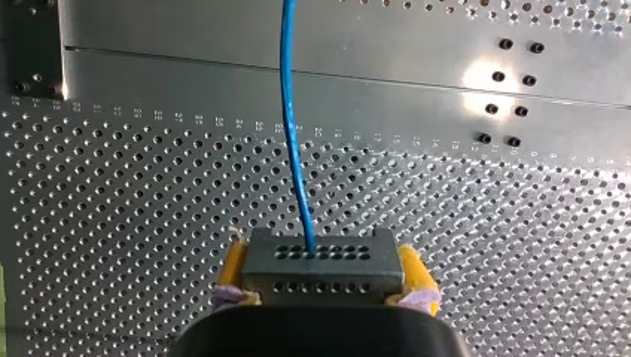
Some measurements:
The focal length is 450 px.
### Range to the point at 535,229?
around 483 millimeters

### distance camera the point at 335,174
around 465 millimeters

### More than 780 millimeters between the camera and the point at 100,229? Reply YES or NO.
NO

### Please tell me the depth of the point at 398,207 as seen from the camera.
around 474 millimeters

### Does the gap between the lens and the point at 348,89 exceed 200 millimeters? Reply YES or NO.
YES

### please estimate depth for the point at 539,208
around 475 millimeters

